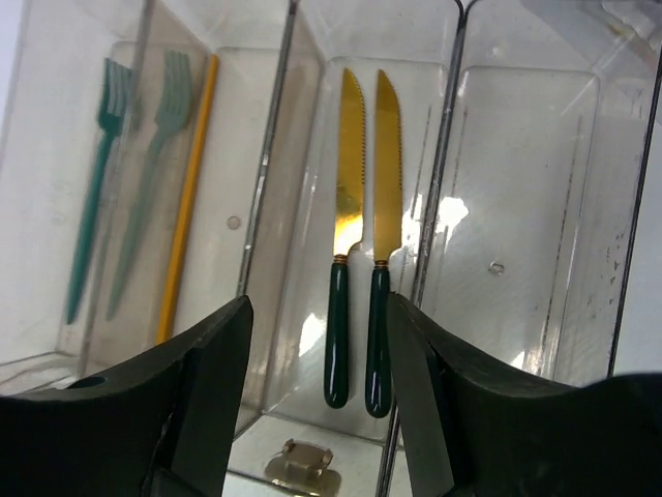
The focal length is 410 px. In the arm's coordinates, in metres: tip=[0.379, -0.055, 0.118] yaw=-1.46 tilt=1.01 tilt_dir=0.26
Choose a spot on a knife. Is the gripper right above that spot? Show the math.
Knife: at (348, 233)
Going straight down, the gripper lands at: (361, 302)
Offset right in the picture ≈ -0.006 m
Offset up in the picture ≈ 0.039 m
Picture right, in the arm's axes = (cos(yaw), sin(yaw)) = (cos(-1.46), sin(-1.46)) = (0.111, -0.994)
Picture up, in the arm's axes = (-sin(yaw), cos(yaw)) = (0.994, 0.111)
Move = offset right · picture right + offset up · picture up = -0.006 · (0.111, -0.994) + 0.039 · (0.994, 0.111) = (0.038, 0.010) m
Goal = tip + move = (0.379, -0.055) + (0.038, 0.010) = (0.417, -0.045) m
Length of the move = √(0.038² + 0.010²) = 0.039 m
Lined up (within 0.02 m)? 0.039 ≥ 0.02, so no
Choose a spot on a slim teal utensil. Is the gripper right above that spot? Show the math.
Slim teal utensil: at (116, 75)
Going straight down, the gripper lands at: (361, 302)
Offset right in the picture ≈ -0.156 m
Offset up in the picture ≈ 0.148 m
Picture right, in the arm's axes = (cos(yaw), sin(yaw)) = (cos(-1.46), sin(-1.46)) = (0.111, -0.994)
Picture up, in the arm's axes = (-sin(yaw), cos(yaw)) = (0.994, 0.111)
Move = offset right · picture right + offset up · picture up = -0.156 · (0.111, -0.994) + 0.148 · (0.994, 0.111) = (0.130, 0.171) m
Goal = tip + move = (0.379, -0.055) + (0.130, 0.171) = (0.509, 0.116) m
Length of the move = √(0.130² + 0.171²) = 0.215 m
Lined up (within 0.02 m)? 0.215 ≥ 0.02, so no
